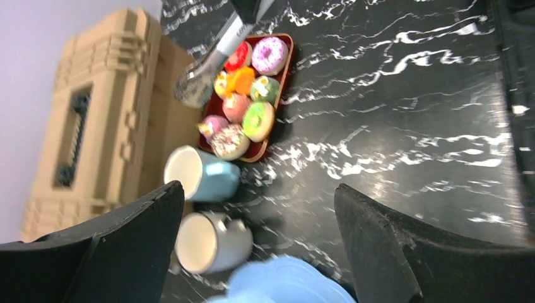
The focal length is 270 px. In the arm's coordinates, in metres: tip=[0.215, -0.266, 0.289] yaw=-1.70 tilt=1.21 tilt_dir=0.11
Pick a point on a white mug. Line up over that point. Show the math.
White mug: at (214, 239)
Spot straight below the gripper: (365, 210)
Gap right in the picture: about -0.189 m
Gap up in the picture: about -0.039 m
Picture right, in the arm's axes = (cos(yaw), sin(yaw)) = (cos(-1.70), sin(-1.70)) = (-0.129, -0.992)
Picture up, in the arm's axes = (-sin(yaw), cos(yaw)) = (0.992, -0.129)
Move = gap right * picture right + gap up * picture up = -0.189 * (-0.129, -0.992) + (-0.039) * (0.992, -0.129) = (-0.014, 0.193) m
New position = tip + move = (0.215, -0.266) + (-0.014, 0.193) = (0.201, -0.073) m
Length of the move = sqrt((-0.014)^2 + 0.193^2) = 0.194 m
Lined up to begin with (within 0.02 m)? 0.194 >= 0.02, so no
